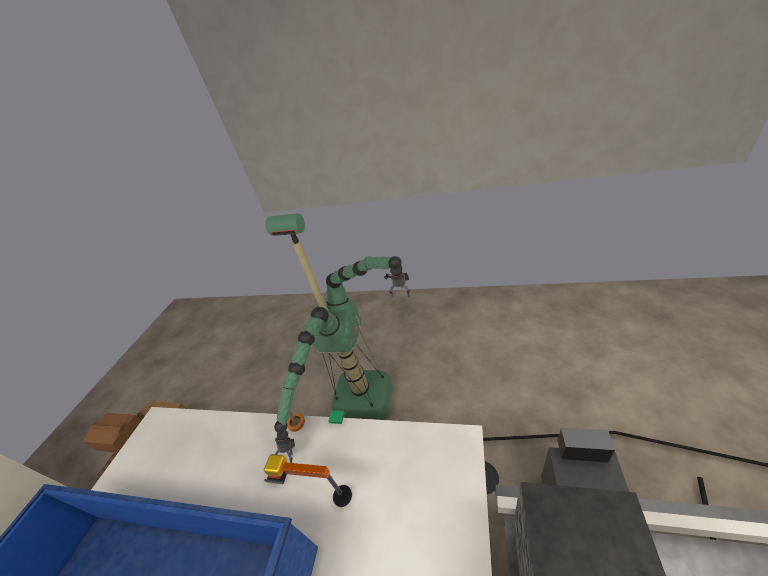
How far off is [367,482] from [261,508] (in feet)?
2.04

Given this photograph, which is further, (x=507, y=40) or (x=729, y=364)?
(x=507, y=40)

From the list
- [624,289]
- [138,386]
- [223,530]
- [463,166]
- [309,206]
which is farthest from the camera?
[309,206]

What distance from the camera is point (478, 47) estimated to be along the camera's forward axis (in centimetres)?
473.2

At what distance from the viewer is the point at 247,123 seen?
5949 mm

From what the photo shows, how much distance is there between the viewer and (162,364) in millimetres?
4124

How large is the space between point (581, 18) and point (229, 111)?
5.53 meters

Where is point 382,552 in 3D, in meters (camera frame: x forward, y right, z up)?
(1.642, -0.007, -1.303)

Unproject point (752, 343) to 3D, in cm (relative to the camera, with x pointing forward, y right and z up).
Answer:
(291.1, 321.8, -48.5)

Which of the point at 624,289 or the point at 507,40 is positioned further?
the point at 507,40

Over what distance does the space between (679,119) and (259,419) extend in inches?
266.08

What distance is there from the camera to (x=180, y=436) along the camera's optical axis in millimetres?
2368

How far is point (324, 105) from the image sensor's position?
555.3cm

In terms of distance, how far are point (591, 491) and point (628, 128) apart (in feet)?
19.03

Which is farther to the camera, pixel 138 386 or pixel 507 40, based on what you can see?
pixel 507 40

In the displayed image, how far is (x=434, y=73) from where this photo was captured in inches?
197.54

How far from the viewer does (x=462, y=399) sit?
3.02 m

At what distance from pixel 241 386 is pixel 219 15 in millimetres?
5375

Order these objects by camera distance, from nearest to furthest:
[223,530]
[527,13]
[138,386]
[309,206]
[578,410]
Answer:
[223,530] → [578,410] → [138,386] → [527,13] → [309,206]

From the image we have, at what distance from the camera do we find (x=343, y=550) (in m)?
1.68

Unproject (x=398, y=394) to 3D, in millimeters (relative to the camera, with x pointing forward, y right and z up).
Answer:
(3184, 139, -1018)

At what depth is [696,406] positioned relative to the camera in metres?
2.61

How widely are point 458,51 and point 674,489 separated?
547.3 cm
